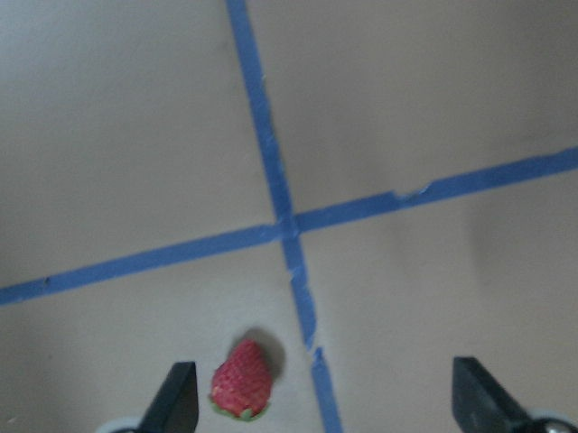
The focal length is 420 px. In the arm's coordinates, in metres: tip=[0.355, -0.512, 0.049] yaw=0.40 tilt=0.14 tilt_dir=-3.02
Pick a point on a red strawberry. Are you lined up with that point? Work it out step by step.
Red strawberry: pixel (241, 383)
Spot straight below the gripper: (329, 324)
Gap right in the picture ~ -0.041 m
Gap up in the picture ~ -0.024 m
Picture right, in the arm's axes = (cos(yaw), sin(yaw)) = (cos(0.40), sin(0.40)) = (0.921, 0.389)
Picture up, in the arm's axes = (-sin(yaw), cos(yaw)) = (-0.389, 0.921)
Move = gap right * picture right + gap up * picture up = -0.041 * (0.921, 0.389) + (-0.024) * (-0.389, 0.921) = (-0.028, -0.038) m
Target = tip + move = (0.355, -0.512) + (-0.028, -0.038) = (0.327, -0.550) m
Length of the move = sqrt((-0.028)**2 + (-0.038)**2) = 0.047 m
Lined up (within 0.02 m)? 0.047 >= 0.02, so no
